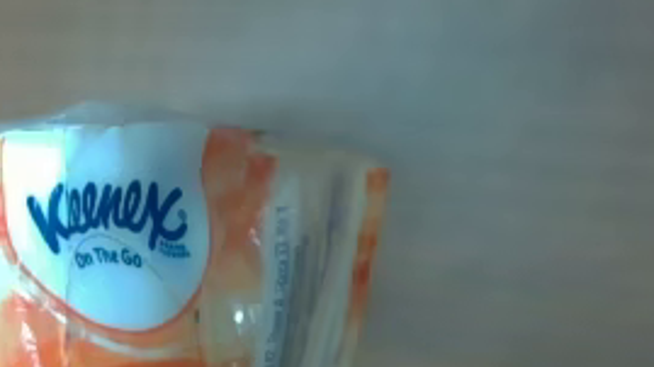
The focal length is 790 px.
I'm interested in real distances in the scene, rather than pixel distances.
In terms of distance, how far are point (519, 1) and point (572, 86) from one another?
0.076 ft

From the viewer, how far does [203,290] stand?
9.3 centimetres

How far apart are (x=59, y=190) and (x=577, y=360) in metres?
0.138

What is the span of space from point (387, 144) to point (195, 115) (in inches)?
1.82

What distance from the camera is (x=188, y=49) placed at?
0.189 metres

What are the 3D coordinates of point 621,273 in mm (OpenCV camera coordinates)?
(68, 21, 192)

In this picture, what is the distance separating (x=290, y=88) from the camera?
0.190 metres

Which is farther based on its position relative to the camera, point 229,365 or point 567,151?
point 567,151

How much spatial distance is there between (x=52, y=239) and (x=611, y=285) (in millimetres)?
139

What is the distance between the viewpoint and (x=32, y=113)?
188 mm

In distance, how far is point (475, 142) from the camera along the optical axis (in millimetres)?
191

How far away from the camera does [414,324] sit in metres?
0.191

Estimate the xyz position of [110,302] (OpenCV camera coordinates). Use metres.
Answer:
(-0.027, 0.015, 0.095)

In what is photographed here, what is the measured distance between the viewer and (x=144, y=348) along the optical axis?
0.094 m

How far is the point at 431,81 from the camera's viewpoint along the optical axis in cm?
19.1

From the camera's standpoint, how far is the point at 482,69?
0.626ft

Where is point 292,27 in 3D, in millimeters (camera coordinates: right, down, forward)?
(-9, -37, 190)

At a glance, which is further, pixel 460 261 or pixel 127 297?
pixel 460 261

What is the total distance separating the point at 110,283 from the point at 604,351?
5.35 inches

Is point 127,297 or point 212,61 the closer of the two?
point 127,297

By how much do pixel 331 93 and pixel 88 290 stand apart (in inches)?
4.12
